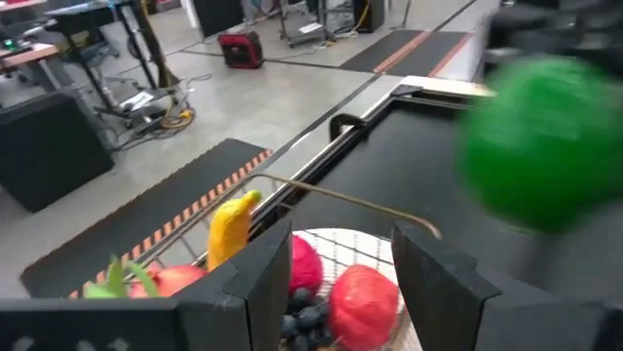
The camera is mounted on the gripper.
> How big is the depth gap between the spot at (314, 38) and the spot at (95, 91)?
3.8 feet
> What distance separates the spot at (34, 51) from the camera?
6.5 feet
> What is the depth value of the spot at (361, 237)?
1.4 feet
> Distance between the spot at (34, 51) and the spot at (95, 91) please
2.8 feet
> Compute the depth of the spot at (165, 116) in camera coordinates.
9.1 feet
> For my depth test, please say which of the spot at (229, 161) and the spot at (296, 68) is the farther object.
the spot at (296, 68)
